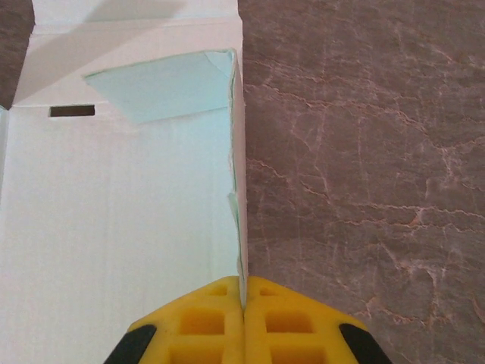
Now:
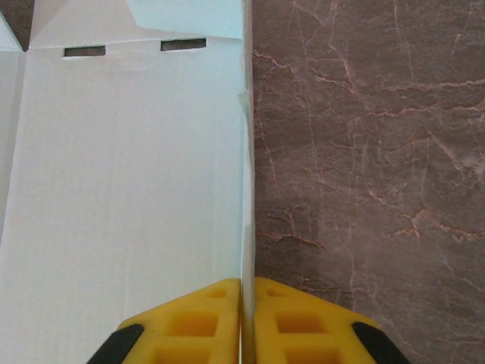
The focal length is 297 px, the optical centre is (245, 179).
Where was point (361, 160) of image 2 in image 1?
[333, 255]
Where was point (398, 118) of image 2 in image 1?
[359, 226]
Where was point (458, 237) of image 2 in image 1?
[397, 320]
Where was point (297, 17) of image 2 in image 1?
[293, 141]
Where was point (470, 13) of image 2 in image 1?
[405, 159]
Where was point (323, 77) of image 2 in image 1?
[309, 189]
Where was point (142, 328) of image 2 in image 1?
on the gripper
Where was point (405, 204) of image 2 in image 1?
[361, 291]
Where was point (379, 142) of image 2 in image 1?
[345, 242]
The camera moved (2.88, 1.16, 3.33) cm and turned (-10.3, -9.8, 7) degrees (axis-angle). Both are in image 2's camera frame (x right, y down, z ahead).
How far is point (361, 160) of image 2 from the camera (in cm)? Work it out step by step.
Same point in image 1: (333, 255)
Lens distortion: small
Without the rotation = (333, 255) rotated by (10.3, 9.8, -7) degrees = (394, 189)
Parallax in x = 394 - 361 = 33 px
Pixels from centre = 394 - 245 = 149 px
Depth = (focal length * move right - pixels from centre * move ahead) / parallax = (297 * 2.88 - 149 * 3.33) / 33 = (855.36 - 496.17) / 33 = 359.19 / 33 = 10.9 cm
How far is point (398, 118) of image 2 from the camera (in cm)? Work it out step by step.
Same point in image 1: (359, 226)
Lens distortion: small
Without the rotation = (359, 226) rotated by (10.3, 9.8, -7) degrees = (423, 155)
Parallax in y = 155 - 118 = 37 px
Pixels from centre = 155 - 179 = -24 px
Depth = (focal length * move down - pixels from centre * move ahead) / parallax = (297 * 1.16 - (-24) * 3.33) / 37 = (344.52 - (-79.92)) / 37 = 424.44 / 37 = 11.5 cm
